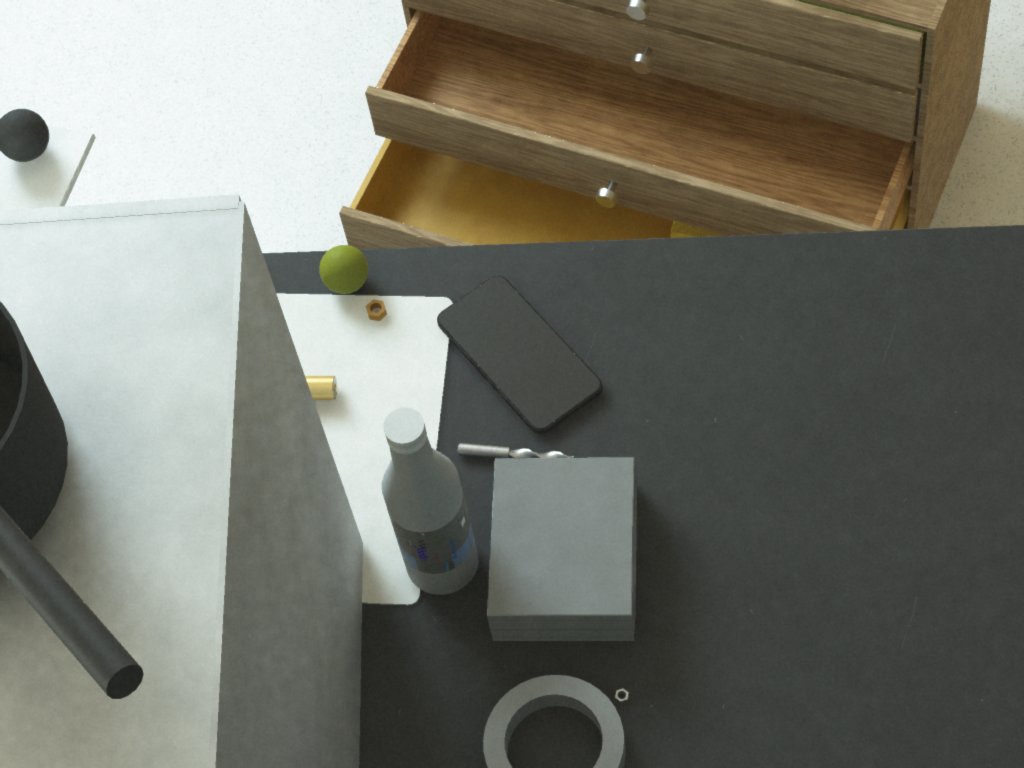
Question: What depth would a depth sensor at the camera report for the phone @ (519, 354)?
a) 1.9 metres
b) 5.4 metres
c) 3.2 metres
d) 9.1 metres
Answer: a

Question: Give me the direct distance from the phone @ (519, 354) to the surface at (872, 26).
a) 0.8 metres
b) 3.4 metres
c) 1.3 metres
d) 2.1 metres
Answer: a

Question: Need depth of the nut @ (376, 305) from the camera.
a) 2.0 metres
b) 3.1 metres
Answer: a

